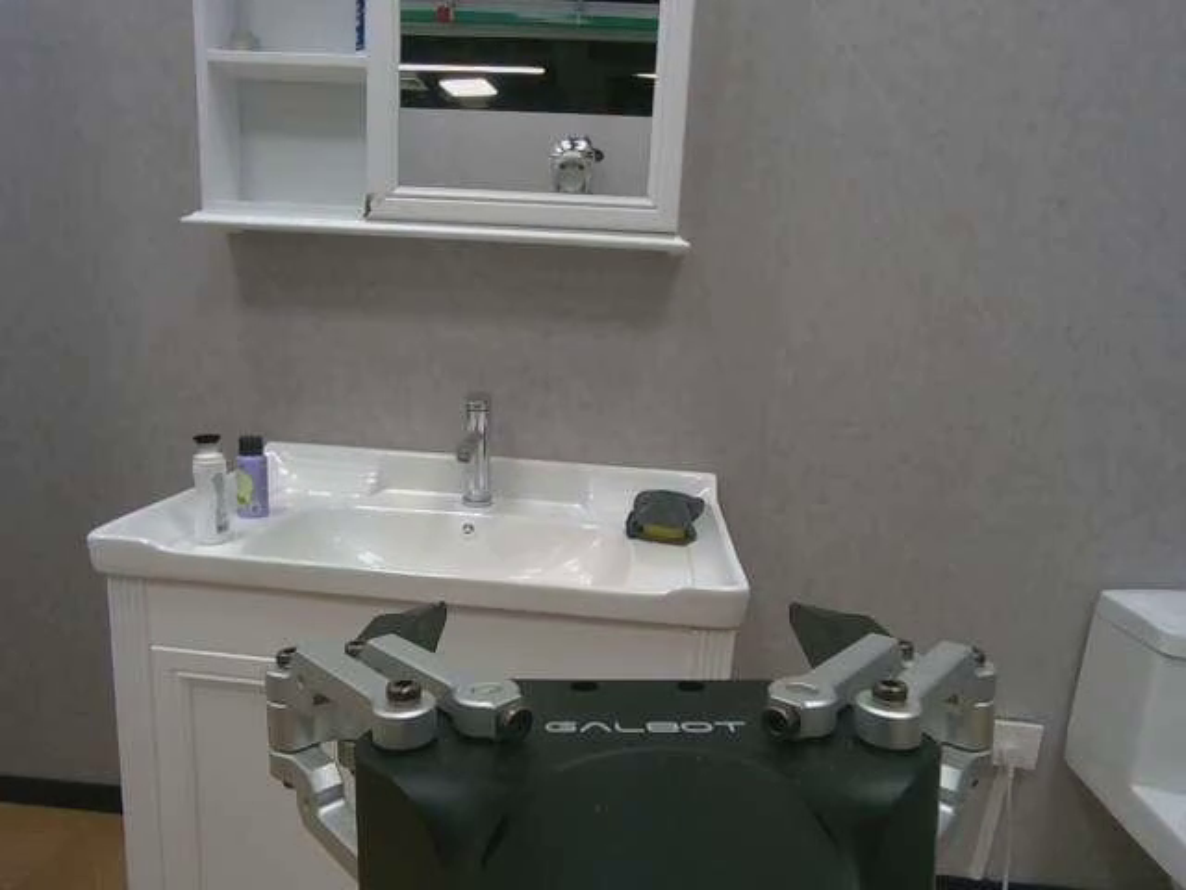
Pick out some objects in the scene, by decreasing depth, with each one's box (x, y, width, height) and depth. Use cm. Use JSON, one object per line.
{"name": "white power plug", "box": [993, 719, 50, 52], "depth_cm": 120.3}
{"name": "silver faucet", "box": [456, 393, 37, 113], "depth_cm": 112.9}
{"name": "white toilet", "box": [1066, 590, 120, 294], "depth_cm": 106.9}
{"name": "dark gray cloth", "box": [626, 490, 80, 55], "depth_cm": 104.7}
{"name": "white mirror cabinet", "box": [185, 0, 510, 254], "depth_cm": 103.1}
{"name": "purple bottle", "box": [237, 436, 34, 83], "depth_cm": 101.5}
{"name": "white sink cabinet", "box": [89, 443, 660, 447], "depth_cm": 100.4}
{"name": "white bottle", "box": [193, 434, 37, 111], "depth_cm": 90.4}

